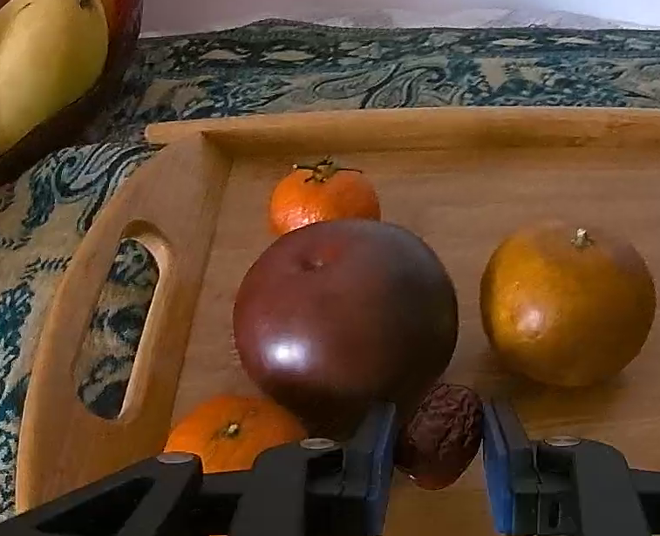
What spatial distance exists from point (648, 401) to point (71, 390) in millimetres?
177

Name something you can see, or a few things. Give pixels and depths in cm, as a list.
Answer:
- wooden tray (490, 125): 29.3 cm

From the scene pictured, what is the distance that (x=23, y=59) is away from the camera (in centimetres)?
31.4

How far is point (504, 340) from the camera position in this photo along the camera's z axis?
7.15 inches

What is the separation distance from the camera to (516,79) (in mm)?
384

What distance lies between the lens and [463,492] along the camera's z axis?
17.3cm

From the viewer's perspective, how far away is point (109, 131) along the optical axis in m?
0.379

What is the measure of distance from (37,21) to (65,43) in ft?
0.070

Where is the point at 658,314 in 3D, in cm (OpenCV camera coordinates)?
(11.7, 1.7, 21.2)

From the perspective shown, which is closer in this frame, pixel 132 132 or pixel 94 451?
pixel 94 451

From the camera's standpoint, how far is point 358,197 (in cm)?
23.7

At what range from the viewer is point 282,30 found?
0.474 metres

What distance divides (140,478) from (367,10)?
52.9 cm

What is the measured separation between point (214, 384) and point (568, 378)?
0.111 metres

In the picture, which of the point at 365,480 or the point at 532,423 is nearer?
the point at 365,480

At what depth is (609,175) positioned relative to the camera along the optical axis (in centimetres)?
27.6

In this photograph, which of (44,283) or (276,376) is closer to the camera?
(276,376)

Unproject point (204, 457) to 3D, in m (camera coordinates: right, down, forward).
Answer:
(-0.031, 0.045, 0.150)
